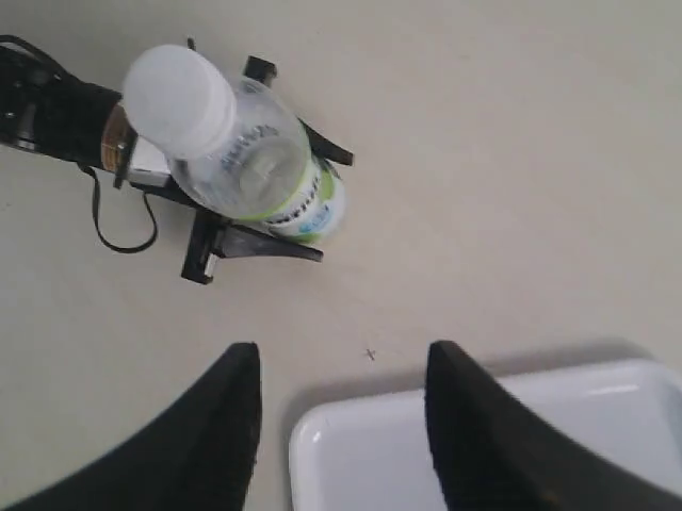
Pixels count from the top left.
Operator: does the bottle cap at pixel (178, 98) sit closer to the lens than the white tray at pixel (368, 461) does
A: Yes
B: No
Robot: A: Yes
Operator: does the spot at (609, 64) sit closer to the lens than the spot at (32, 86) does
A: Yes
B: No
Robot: B: No
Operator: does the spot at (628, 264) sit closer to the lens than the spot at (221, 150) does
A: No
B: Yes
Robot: A: No
